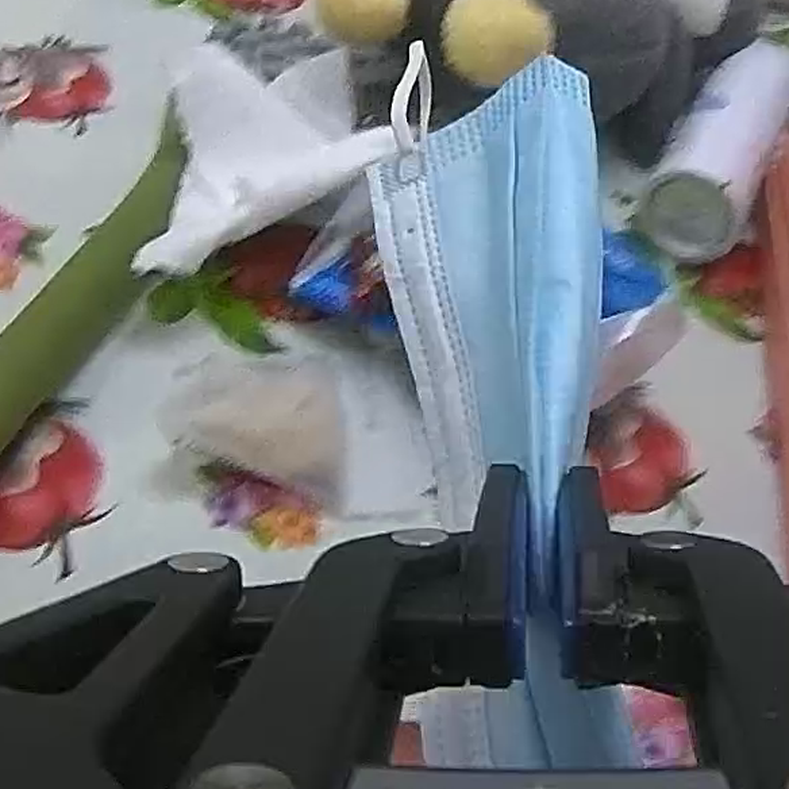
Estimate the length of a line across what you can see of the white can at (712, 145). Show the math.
Actual size ≈ 5.3 cm
Opposite edges: (679, 128), (763, 171)
Size in the image = sqrt((763 - 679)^2 + (171 - 128)^2) = 94 px
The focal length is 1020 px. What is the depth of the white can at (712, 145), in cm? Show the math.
Depth = focal length * actual size / size in the image = 1020 * 5.3 / 94 = 57.5 cm
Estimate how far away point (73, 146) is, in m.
0.48
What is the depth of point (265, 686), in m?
0.07
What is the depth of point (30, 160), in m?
0.46
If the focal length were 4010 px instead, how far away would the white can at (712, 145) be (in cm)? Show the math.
Depth = focal length * actual size / size in the image = 4010 * 5.3 / 94 = 226.1 cm
